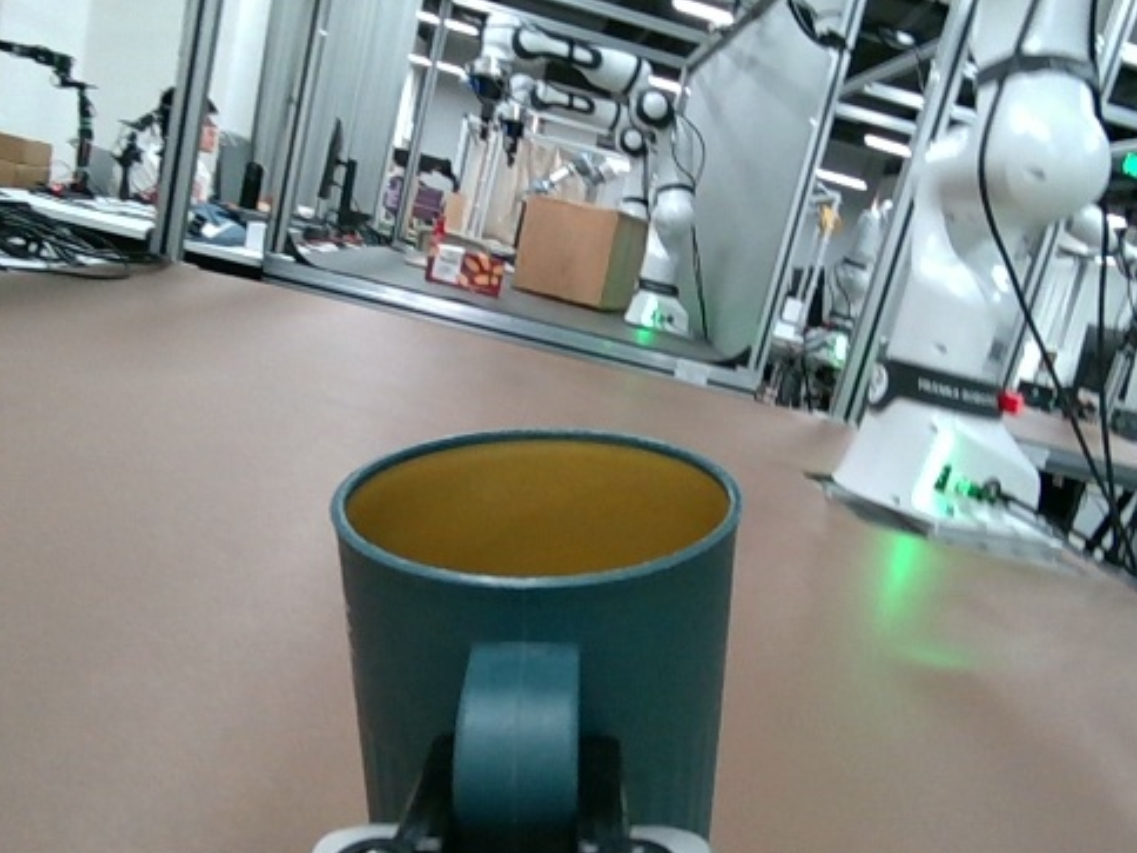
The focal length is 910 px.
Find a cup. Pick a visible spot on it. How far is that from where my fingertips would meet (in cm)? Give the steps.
Where the fingertips would meet: pixel (523, 789), depth ≈ 16.4 cm
Cup: pixel (586, 541), depth ≈ 19.6 cm
Ahead = object depth - fingertip depth = 19.6 - 16.4 = 3.2 cm
Right of the fingertips ≈ 1.2 cm
Down from the fingertips ≈ -4.1 cm
Total distance = sqrt(ahead^2 + right^2 + down^2) = sqrt(3.2^2 + 1.2^2 + (-4.1)^2) = 5.3 cm
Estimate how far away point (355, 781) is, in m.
0.28
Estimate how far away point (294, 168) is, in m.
2.05
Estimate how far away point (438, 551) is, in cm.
18.8
